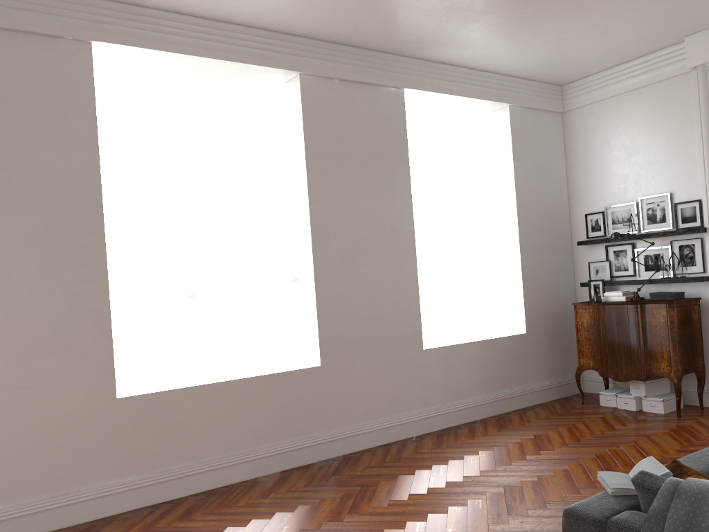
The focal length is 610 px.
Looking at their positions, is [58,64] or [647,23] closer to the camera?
[58,64]

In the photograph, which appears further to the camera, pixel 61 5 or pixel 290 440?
pixel 290 440

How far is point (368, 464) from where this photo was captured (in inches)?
217

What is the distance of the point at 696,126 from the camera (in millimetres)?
6640

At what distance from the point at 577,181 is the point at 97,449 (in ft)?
20.8

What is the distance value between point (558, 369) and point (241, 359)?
40.5 ft

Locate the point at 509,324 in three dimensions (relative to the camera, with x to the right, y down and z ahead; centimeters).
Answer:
(193, 56, 765)

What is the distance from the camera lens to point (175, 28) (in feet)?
16.8

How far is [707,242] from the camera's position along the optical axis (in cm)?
658

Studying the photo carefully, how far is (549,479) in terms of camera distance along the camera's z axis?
476 cm

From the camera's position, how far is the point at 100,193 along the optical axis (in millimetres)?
4767

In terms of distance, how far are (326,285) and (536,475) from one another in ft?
8.17

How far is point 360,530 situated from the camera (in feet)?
13.3

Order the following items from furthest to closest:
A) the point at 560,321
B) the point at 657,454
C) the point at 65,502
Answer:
the point at 560,321, the point at 657,454, the point at 65,502

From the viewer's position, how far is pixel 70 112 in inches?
184

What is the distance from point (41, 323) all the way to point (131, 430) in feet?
3.50

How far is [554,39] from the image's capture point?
6345 millimetres

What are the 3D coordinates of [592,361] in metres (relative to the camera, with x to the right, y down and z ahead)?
(2.76, 0.95, 7.14)

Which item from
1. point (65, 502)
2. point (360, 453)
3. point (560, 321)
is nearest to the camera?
point (65, 502)

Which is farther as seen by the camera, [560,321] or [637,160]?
[560,321]

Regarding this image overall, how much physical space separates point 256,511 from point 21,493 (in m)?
1.67

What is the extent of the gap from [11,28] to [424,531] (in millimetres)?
4553

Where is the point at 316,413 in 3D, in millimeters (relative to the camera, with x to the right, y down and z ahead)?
(-360, 1253, 5752)
